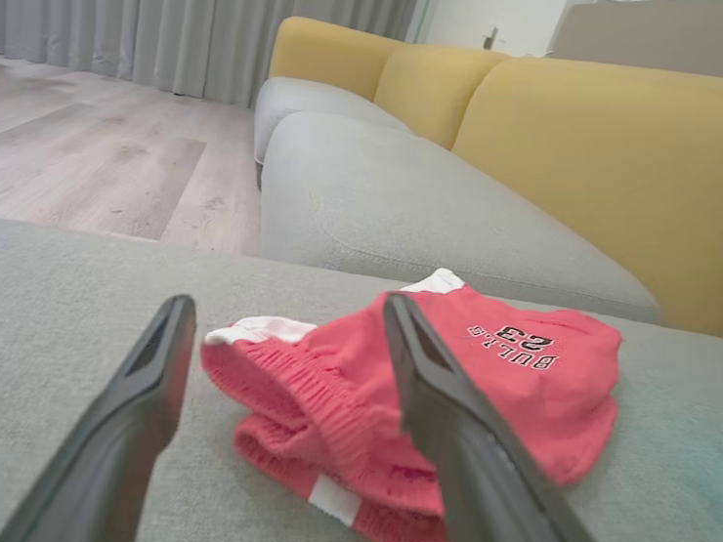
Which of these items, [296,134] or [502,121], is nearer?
[296,134]

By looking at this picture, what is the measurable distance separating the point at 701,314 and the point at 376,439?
0.77 m

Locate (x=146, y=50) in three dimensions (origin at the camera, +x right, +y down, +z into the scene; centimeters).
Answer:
(-149.6, -155.0, 313.0)

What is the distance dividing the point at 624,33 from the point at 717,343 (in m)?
1.24

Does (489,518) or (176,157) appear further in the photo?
(176,157)

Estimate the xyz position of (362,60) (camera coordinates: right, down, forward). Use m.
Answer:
(0.002, -1.154, 2.635)

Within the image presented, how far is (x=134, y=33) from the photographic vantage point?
3075mm

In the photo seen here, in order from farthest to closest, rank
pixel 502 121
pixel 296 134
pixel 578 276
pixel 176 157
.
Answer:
pixel 176 157, pixel 502 121, pixel 296 134, pixel 578 276

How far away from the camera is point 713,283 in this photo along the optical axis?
2.522 ft

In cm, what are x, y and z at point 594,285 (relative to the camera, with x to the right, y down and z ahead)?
(32.3, 2.1, 72.8)

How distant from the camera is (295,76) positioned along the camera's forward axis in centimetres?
265.7

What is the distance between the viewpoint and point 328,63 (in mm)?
2635

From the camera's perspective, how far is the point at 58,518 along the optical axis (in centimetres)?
5.3

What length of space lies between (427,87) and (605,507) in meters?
1.92

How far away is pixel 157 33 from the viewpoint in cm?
310.2

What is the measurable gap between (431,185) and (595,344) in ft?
1.87

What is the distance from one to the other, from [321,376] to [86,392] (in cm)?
12.1

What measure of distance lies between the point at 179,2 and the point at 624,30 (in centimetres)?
275.0

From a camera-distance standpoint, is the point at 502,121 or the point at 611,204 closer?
the point at 611,204

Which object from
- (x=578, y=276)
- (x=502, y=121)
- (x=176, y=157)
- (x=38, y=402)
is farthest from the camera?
(x=176, y=157)

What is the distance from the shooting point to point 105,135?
1.89m

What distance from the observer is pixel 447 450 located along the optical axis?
0.08 metres

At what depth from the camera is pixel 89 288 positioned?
11.54 inches
